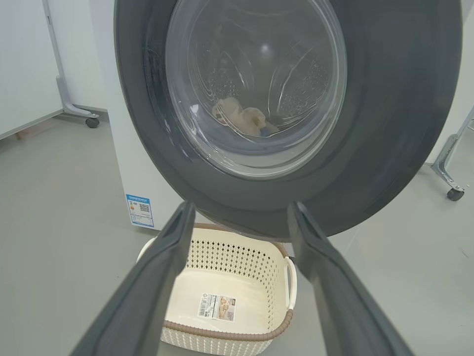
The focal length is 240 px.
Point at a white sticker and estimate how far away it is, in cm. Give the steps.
Position in the image: (217, 305)
Edge pixels: (200, 304), (234, 309)
Size in the image = √((234 − 200)² + (309 − 304)²) = 34 px
Physical size ≈ 7.9 cm
Depth = focal length × physical size ÷ size in the image = 240 × 7.9 ÷ 34 = 55.8 cm
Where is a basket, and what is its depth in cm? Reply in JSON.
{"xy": [237, 267], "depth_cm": 60.3}
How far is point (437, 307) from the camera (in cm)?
60.1
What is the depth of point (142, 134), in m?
0.476
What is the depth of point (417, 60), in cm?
20.9
